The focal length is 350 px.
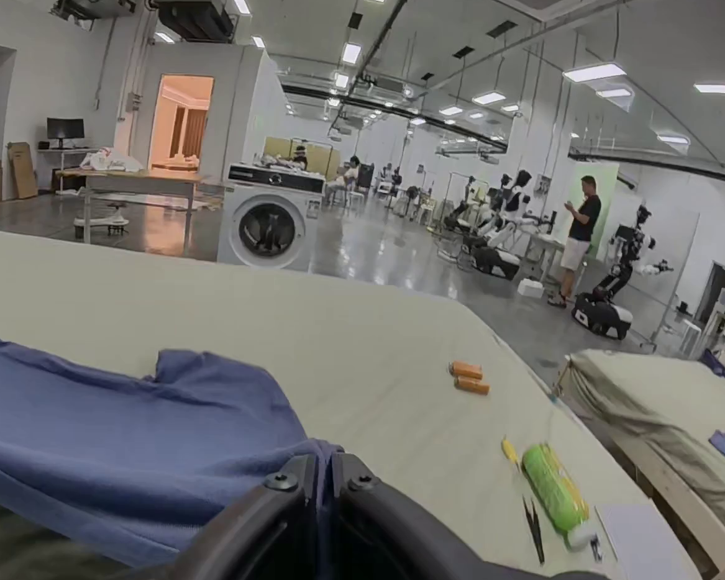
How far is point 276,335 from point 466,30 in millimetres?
9330

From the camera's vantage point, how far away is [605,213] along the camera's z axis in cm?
414.2

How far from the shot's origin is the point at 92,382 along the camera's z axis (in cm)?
39.8

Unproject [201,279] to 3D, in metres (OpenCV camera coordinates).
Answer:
(-0.434, -0.032, 0.889)

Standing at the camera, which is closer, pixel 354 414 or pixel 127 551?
pixel 127 551

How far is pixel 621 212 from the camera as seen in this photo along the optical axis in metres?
4.03

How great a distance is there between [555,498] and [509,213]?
15.831ft

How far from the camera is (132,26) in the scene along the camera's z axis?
14.038ft

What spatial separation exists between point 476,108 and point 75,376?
9248mm

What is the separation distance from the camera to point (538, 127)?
238.11 inches

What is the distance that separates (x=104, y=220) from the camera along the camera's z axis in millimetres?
2655

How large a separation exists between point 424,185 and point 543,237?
371.2 cm

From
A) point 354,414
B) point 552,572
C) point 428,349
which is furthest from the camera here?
point 428,349

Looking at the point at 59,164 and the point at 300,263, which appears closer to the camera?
the point at 300,263

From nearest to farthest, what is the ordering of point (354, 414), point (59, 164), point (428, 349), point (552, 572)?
1. point (552, 572)
2. point (354, 414)
3. point (428, 349)
4. point (59, 164)

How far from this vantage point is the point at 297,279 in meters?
1.06

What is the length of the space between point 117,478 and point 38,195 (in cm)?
638.6

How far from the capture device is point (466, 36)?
718.8 centimetres

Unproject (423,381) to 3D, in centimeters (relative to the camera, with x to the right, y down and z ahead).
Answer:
(11.9, 17.6, 66.2)

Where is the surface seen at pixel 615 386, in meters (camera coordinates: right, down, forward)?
(1.013, 0.366, 1.145)

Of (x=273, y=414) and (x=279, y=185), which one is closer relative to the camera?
(x=273, y=414)

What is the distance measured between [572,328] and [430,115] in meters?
6.51

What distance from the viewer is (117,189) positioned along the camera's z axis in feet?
5.87
